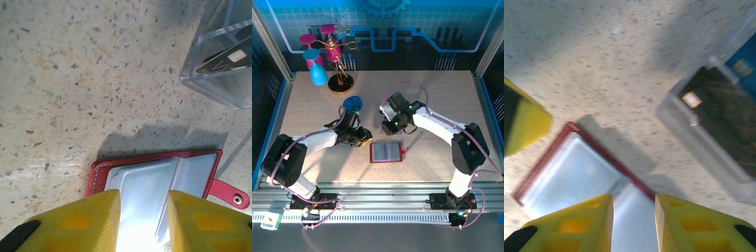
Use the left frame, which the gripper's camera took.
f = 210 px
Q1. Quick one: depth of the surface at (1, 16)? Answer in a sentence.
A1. I'd say 7.8 centimetres.

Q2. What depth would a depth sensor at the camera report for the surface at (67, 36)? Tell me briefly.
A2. 9.4 centimetres, roughly.

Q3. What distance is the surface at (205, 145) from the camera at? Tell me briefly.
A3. About 20.4 centimetres.

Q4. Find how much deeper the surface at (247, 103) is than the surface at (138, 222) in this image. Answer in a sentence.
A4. It's 3.0 centimetres farther away.

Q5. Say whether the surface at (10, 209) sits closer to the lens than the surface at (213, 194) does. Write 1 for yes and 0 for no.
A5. 1

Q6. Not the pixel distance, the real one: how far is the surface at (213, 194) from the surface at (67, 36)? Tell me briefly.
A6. Just about 23.3 centimetres.

